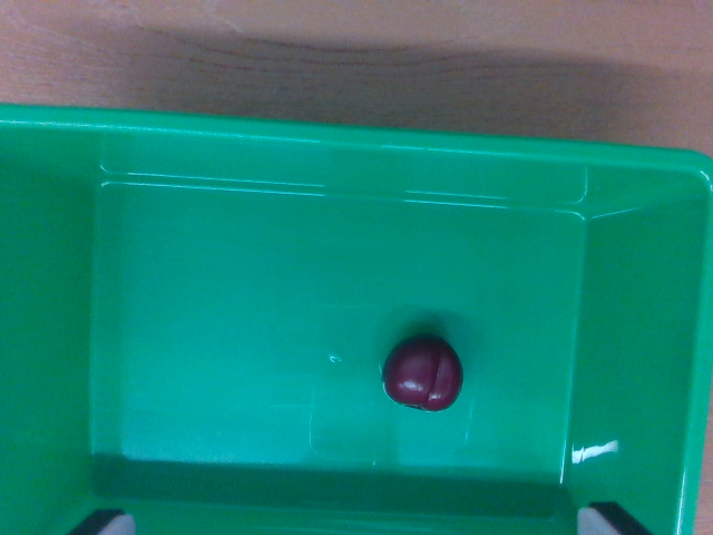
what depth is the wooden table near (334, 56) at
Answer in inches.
18 in
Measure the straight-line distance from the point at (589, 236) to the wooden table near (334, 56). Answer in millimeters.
216 mm
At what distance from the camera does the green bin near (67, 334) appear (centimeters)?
45 cm
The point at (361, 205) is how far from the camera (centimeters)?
47 cm
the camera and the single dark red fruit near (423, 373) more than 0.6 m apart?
no
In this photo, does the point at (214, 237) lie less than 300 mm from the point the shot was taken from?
no
